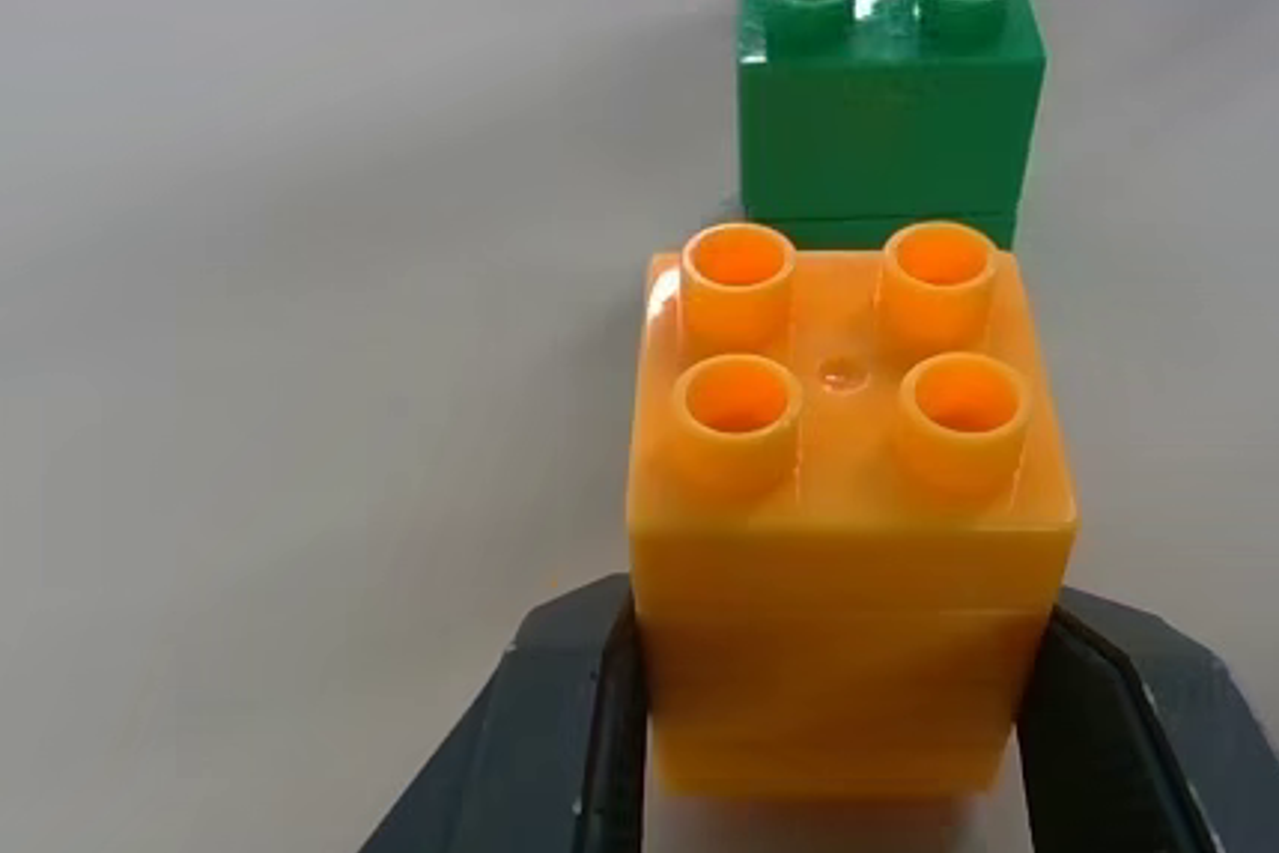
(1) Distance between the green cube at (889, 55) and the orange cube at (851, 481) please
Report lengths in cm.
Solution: around 6.2 cm
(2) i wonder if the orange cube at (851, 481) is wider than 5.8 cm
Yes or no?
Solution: no
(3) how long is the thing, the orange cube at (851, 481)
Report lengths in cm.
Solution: around 4.6 cm
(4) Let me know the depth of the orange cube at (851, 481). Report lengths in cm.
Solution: around 8.4 cm
